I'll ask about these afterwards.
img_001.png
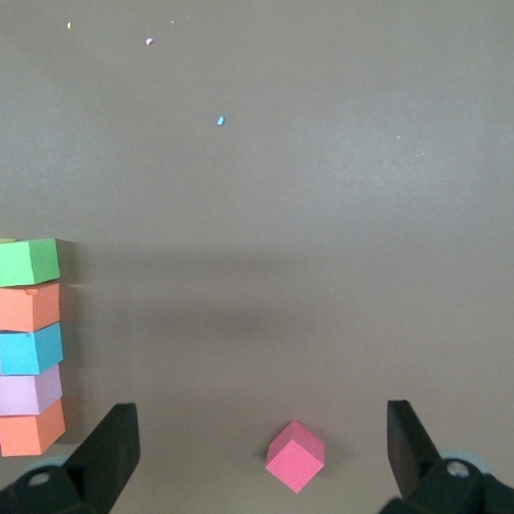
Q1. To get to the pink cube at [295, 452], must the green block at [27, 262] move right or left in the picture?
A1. right

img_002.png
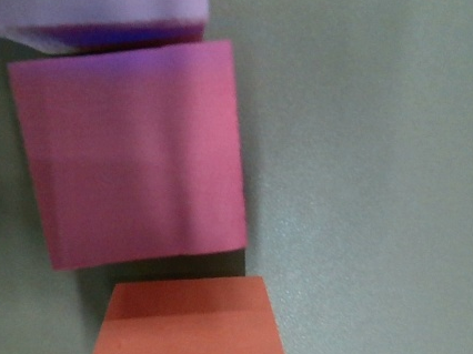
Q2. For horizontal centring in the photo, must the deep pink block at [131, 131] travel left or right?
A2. right

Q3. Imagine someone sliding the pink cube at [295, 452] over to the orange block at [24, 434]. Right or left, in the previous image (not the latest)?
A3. left

